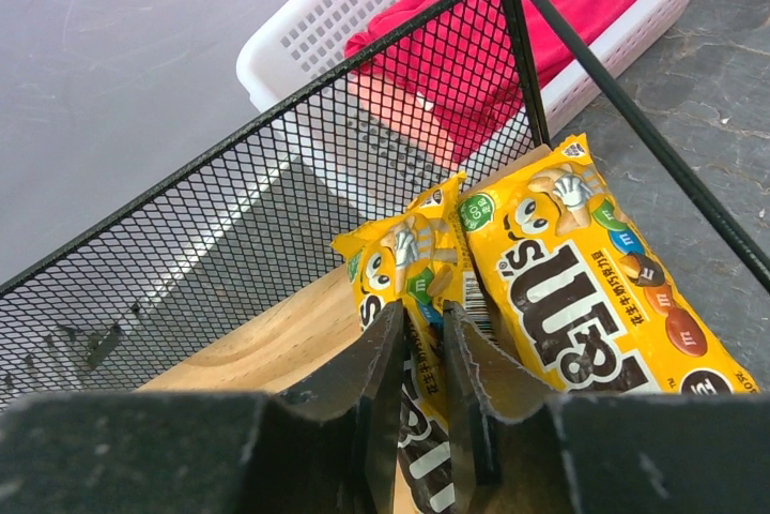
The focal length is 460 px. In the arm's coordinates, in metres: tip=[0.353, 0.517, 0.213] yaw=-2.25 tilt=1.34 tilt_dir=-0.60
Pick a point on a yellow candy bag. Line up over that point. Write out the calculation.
Yellow candy bag: pixel (611, 334)
Going straight down, the gripper lands at: (422, 310)
Error right in the image ≈ 0.056 m
Error up in the image ≈ -0.012 m
Image right, in the arm's axes = (cos(yaw), sin(yaw)) = (cos(-2.25), sin(-2.25)) = (-0.628, -0.778)
Image up, in the arm's axes = (-sin(yaw), cos(yaw)) = (0.778, -0.628)
Move = error right * image right + error up * image up = 0.056 * (-0.628, -0.778) + (-0.012) * (0.778, -0.628) = (-0.045, -0.036) m
New position = tip + move = (0.353, 0.517) + (-0.045, -0.036) = (0.308, 0.481) m
Distance to move = sqrt((-0.045)^2 + (-0.036)^2) = 0.058 m
Lined up before the move (within 0.02 m)? 0.058 >= 0.02, so no
